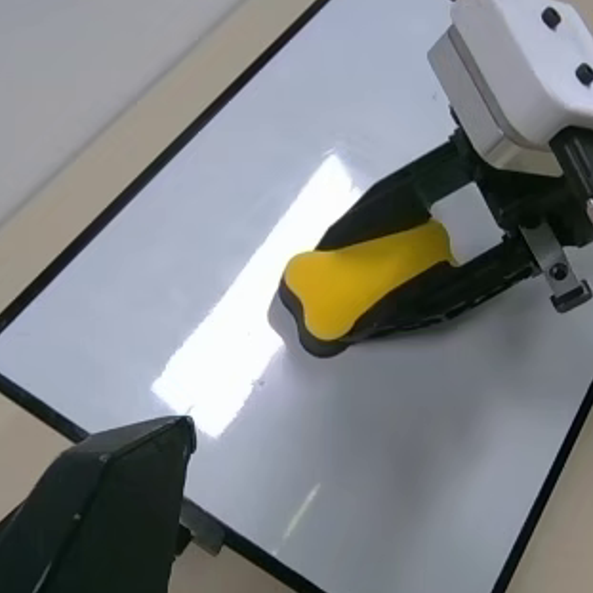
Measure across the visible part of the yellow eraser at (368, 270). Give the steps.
True span ≈ 5.4 cm
Edges: (302, 305), (445, 230)
Span in the image = √((445 − 302)² + (305 − 230)²) = 161 px
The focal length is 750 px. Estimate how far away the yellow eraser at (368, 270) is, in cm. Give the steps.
Distance from the camera = focal length × true span / span in the image = 750 × 5.4 / 161 = 25.2 cm
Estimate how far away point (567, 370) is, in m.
0.301
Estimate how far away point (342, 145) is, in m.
0.295
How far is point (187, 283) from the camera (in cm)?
26.8
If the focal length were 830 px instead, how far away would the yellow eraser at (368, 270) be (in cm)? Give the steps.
Distance from the camera = focal length × true span / span in the image = 830 × 5.4 / 161 = 27.8 cm
